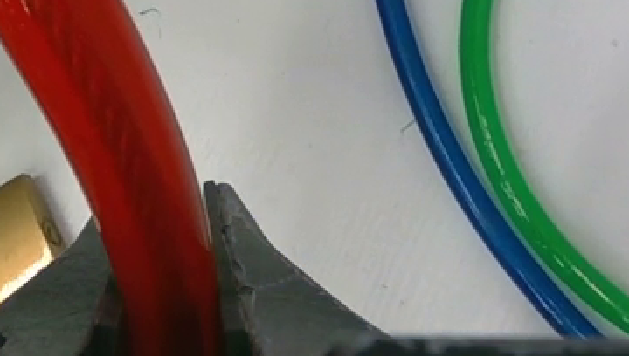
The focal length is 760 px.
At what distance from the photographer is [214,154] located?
344 mm

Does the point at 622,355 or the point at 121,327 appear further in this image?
the point at 121,327

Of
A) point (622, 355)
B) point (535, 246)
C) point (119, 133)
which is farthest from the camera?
point (535, 246)

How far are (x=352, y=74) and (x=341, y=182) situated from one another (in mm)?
48

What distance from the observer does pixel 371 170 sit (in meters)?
0.34

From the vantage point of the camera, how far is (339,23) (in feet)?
1.13

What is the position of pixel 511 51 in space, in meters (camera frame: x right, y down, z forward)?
(0.081, -0.054, 0.334)

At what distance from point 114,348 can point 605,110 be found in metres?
0.29

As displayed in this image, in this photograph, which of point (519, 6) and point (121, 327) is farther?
point (519, 6)

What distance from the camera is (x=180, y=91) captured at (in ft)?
1.15

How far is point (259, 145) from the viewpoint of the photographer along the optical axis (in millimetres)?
342

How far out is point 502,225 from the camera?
32.0 centimetres

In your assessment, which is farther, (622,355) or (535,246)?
(535,246)

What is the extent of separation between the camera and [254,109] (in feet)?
1.13

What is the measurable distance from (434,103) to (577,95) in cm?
5.7

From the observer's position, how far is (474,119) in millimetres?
325

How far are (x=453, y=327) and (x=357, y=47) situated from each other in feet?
0.41

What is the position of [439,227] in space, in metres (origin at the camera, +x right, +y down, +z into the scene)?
(0.050, 0.020, 0.330)

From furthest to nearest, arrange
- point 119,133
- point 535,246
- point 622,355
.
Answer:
point 535,246, point 119,133, point 622,355

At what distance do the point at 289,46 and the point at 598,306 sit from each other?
0.16 metres

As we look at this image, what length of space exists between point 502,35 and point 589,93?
4.1 centimetres

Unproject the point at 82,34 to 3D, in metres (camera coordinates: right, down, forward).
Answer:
(-0.023, -0.014, 0.072)

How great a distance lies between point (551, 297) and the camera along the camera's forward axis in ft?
1.03
